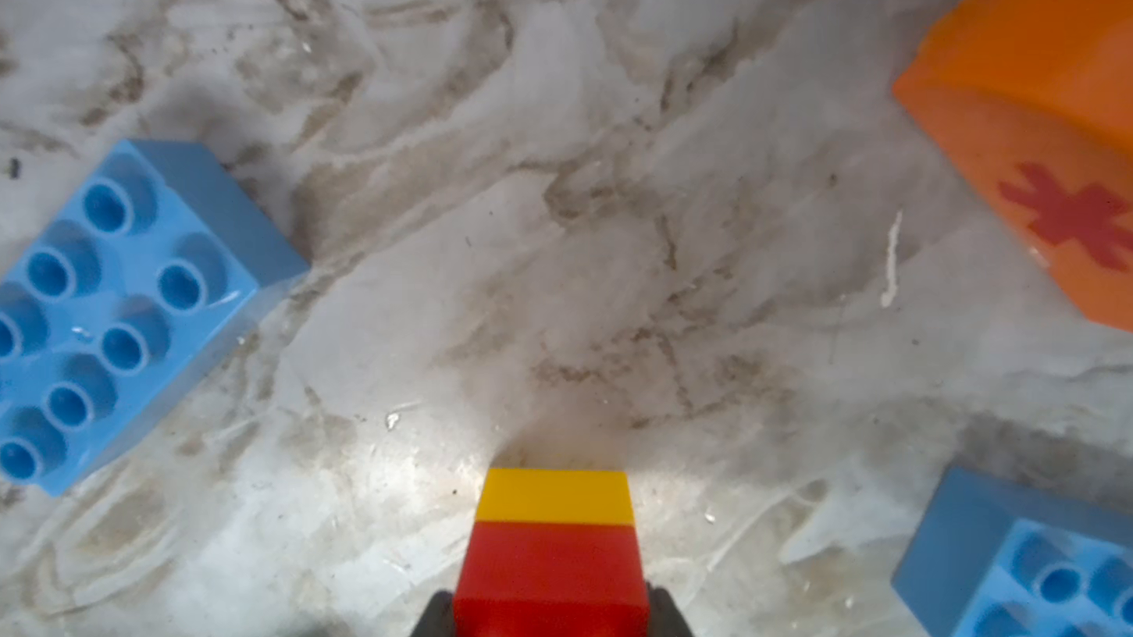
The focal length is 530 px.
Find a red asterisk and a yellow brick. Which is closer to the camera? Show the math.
Red asterisk: pixel (1077, 216), depth ≈ 8.6 cm
Yellow brick: pixel (525, 496), depth ≈ 11.0 cm
Compare the depths: 8.6 < 11.0
Closer: red asterisk
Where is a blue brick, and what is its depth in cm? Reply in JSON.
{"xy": [161, 265], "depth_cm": 9.2}
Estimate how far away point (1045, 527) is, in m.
0.100
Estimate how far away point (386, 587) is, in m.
0.130
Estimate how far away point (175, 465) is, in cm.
12.4
